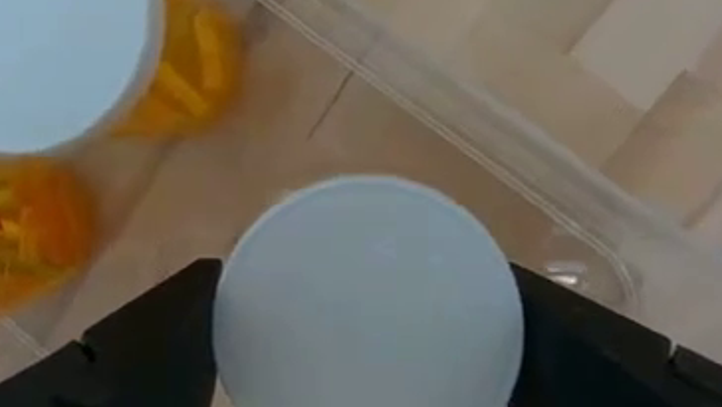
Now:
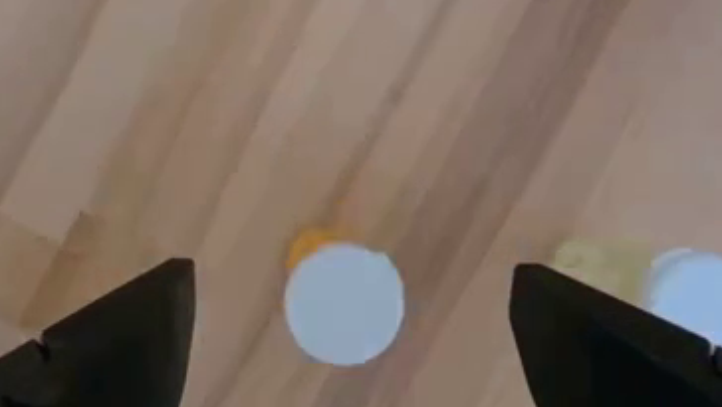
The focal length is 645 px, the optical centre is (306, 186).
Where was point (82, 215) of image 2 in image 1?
[684, 77]
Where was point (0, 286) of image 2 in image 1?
[556, 153]
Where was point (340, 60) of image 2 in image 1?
out of view
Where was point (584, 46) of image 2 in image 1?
out of view
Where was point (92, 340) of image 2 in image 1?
on the gripper
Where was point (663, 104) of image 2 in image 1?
out of view
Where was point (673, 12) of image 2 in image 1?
out of view
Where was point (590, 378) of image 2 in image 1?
on the gripper
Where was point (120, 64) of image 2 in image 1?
out of view
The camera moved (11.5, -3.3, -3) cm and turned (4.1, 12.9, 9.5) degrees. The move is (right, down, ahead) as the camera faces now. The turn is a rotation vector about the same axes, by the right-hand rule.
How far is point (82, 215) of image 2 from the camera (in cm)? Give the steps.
Match in image 1: (684, 77)
Lens distortion: small
With the camera's turn undone = (684, 77) rotated by (-4.1, -12.9, -9.5) degrees = (490, 89)
Disparity in x = 490 - 82 = 408 px
Pixels from centre = 490 - 306 = 184 px
Depth = (focal length * move right - pixels from centre * move ahead) / disparity = (645 * 11.5 - 184 * (-3)) / 408 = (7417.5 - (-552)) / 408 = 7969.5 / 408 = 19.5 cm
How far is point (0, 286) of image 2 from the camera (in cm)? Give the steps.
Match in image 1: (556, 153)
Lens distortion: small
With the camera's turn undone = (556, 153) rotated by (-4.1, -12.9, -9.5) degrees = (396, 173)
Disparity in x = 396 - 0 = 396 px
Pixels from centre = 396 - 306 = 90 px
Depth = (focal length * move right - pixels from centre * move ahead) / disparity = (645 * 11.5 - 90 * (-3)) / 396 = (7417.5 - (-270)) / 396 = 7687.5 / 396 = 19.4 cm
